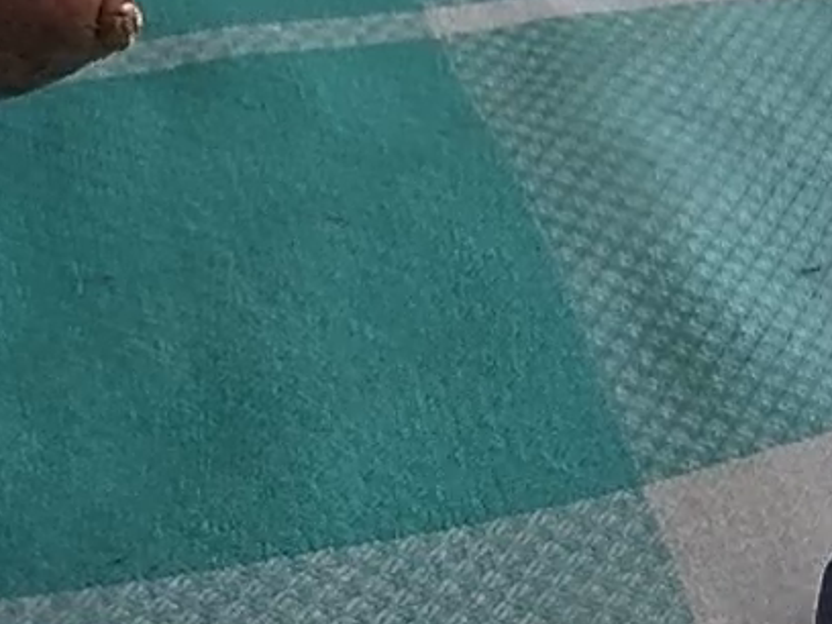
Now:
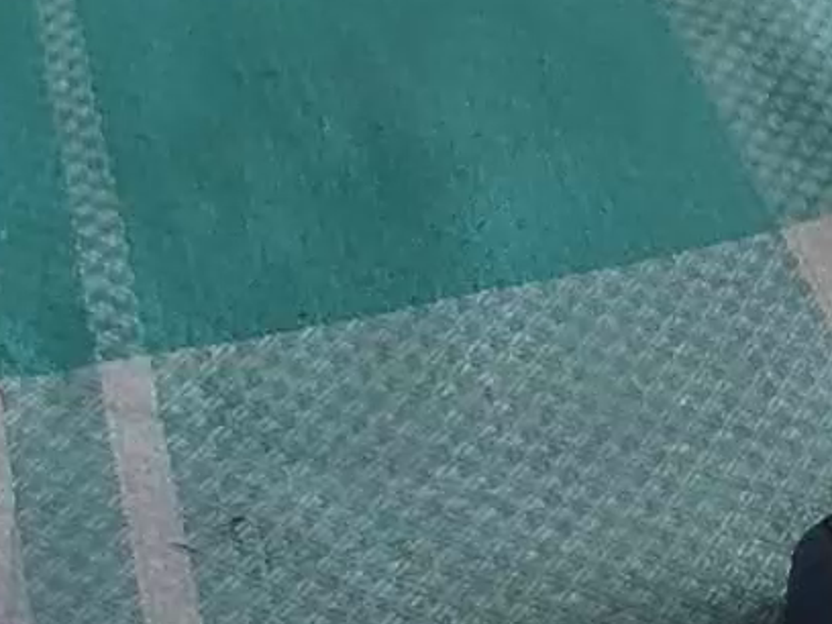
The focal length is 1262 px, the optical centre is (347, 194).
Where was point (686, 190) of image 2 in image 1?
[545, 439]
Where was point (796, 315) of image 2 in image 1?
[652, 585]
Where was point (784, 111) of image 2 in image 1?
[658, 346]
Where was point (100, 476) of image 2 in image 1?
out of view
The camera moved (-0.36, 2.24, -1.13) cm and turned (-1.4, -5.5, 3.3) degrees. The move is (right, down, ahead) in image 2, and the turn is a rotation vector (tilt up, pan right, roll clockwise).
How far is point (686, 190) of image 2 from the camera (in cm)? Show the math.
Same point in image 1: (545, 439)
Lens distortion: small
Without the rotation = (545, 439) rotated by (1.4, 5.5, -3.3) degrees = (683, 396)
Shift in y = 396 - 190 = 206 px
Pixels from centre = 396 - 194 = 202 px
Depth = (focal length * move down - pixels from centre * move ahead) / shift = (1262 * 2.24 - 202 * (-1.13)) / 206 = (2826.88 - (-228.26)) / 206 = 3055.14 / 206 = 14.8 cm
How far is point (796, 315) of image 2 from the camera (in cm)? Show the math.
Same point in image 1: (652, 585)
Lens distortion: too large to triangulate
Depth by eye: about 13.5 cm
